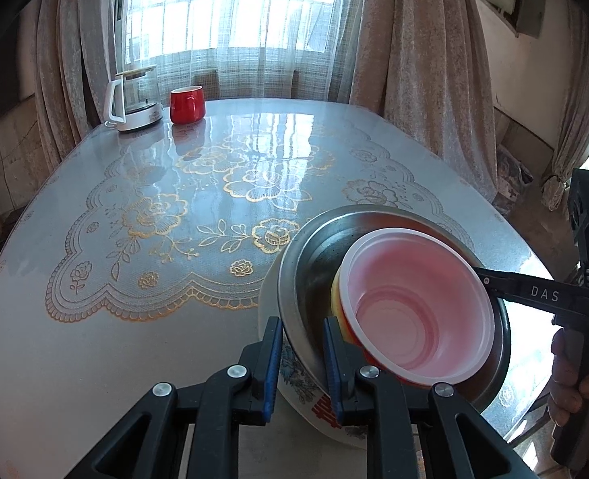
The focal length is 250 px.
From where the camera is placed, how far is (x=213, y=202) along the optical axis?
298 millimetres

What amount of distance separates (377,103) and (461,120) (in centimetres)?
46.1

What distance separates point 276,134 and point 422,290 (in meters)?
0.43

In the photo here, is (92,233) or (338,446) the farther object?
(92,233)

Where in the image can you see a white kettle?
(132, 102)

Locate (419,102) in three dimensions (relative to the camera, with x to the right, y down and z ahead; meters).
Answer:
(0.501, -0.574, 0.806)

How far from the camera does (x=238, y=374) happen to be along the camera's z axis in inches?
2.90

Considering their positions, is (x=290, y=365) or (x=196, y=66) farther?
(x=196, y=66)

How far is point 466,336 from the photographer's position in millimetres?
131

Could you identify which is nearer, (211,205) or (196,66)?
(211,205)

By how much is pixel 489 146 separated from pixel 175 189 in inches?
59.75

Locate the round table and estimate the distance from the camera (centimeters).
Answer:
(142, 340), 16.2 centimeters

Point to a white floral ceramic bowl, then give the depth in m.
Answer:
(299, 384), 0.123 m

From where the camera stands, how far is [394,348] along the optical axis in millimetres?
152

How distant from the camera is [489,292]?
5.56 inches

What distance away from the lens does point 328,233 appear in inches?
6.65

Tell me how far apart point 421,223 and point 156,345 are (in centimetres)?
24.0

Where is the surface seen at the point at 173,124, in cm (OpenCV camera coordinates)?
(-30.2, -29.2, 51.8)

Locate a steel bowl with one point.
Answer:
[311,259]

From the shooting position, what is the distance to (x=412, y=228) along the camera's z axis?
0.19 metres

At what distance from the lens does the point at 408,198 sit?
1.192 feet

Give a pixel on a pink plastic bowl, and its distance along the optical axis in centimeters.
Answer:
(420, 307), 16.9 centimeters

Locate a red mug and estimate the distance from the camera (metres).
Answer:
(187,104), 0.475 metres
